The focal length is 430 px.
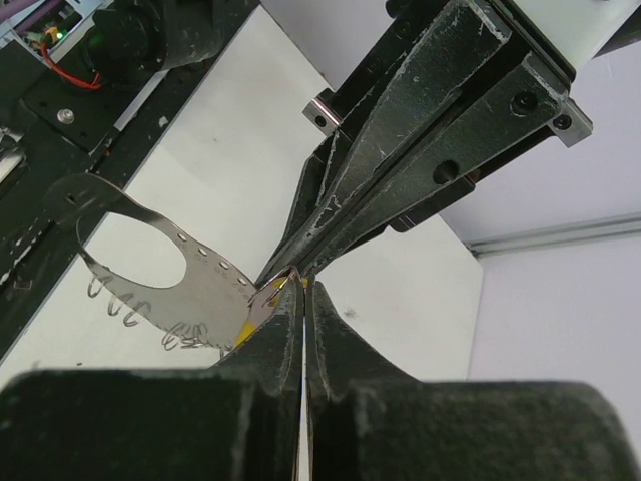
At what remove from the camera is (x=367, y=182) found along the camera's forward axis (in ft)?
0.512

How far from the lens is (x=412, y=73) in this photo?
5.73 inches

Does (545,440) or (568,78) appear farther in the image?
(568,78)

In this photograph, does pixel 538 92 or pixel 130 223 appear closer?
pixel 538 92

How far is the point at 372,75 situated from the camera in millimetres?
181

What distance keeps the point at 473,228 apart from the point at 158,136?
716 mm

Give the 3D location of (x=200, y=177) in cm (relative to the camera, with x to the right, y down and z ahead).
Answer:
(-13.9, -7.2, 49.6)

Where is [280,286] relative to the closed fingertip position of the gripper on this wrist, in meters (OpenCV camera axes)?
(-0.009, 0.000, 0.007)

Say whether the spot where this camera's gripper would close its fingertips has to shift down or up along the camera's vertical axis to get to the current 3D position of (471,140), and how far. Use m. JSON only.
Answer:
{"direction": "up", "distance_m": 0.051}

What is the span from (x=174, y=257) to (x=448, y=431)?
18.06 inches

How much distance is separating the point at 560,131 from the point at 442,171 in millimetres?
44

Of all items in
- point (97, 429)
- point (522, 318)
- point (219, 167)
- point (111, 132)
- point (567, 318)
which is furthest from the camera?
point (522, 318)

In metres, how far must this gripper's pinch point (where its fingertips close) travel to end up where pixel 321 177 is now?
0.070

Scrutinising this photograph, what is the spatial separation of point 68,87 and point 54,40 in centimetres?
4.8

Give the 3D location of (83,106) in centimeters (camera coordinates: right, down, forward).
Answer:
(-22.8, -12.9, 40.6)

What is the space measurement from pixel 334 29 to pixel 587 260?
623 millimetres

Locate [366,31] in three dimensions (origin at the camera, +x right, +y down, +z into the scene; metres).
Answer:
(0.069, -0.319, 0.660)

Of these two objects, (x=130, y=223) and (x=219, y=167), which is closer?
(x=130, y=223)

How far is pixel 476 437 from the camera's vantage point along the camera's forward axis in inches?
1.21

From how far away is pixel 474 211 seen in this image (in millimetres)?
916

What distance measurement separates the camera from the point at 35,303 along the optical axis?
0.366 metres

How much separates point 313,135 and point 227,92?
0.495 feet

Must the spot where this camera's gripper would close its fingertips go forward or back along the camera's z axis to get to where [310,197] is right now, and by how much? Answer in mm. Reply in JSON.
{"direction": "forward", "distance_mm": 45}

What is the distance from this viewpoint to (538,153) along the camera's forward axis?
0.744 metres

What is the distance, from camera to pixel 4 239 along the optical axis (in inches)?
13.81

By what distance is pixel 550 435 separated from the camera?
3.1 cm

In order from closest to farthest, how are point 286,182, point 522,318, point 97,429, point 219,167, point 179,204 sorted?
point 97,429, point 179,204, point 219,167, point 286,182, point 522,318
